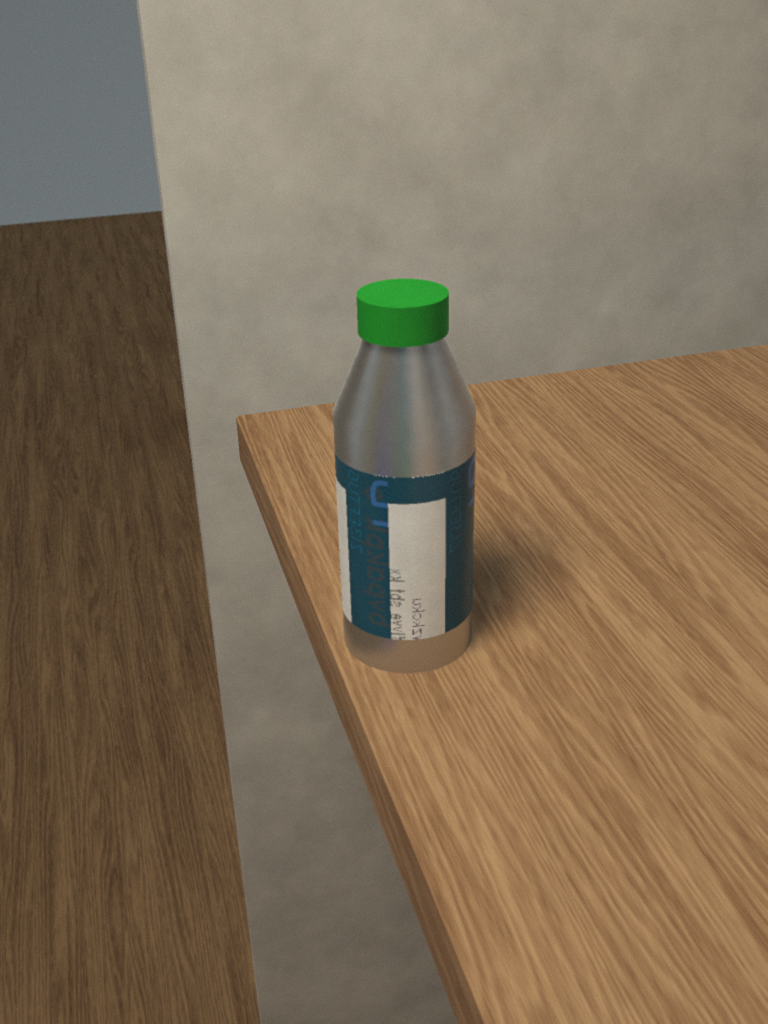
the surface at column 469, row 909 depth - 0.307 m
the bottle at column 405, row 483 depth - 0.362 m
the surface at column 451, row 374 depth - 0.361 m
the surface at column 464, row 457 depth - 0.369 m
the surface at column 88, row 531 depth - 2.289 m
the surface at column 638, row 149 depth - 0.814 m
